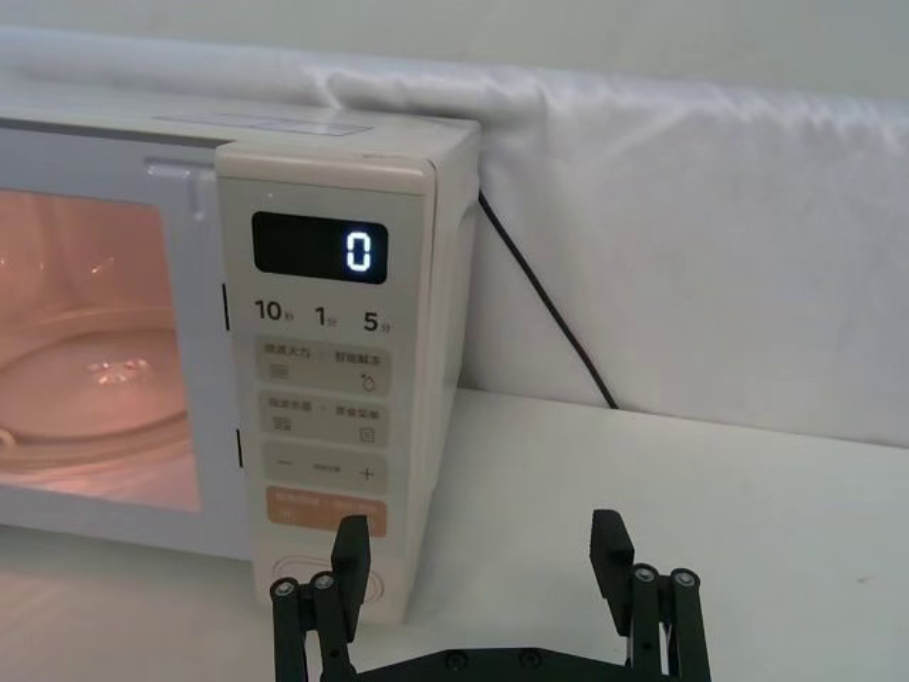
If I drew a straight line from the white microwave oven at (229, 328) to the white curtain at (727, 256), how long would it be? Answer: 418 mm.
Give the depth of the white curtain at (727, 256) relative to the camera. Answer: 481 mm.
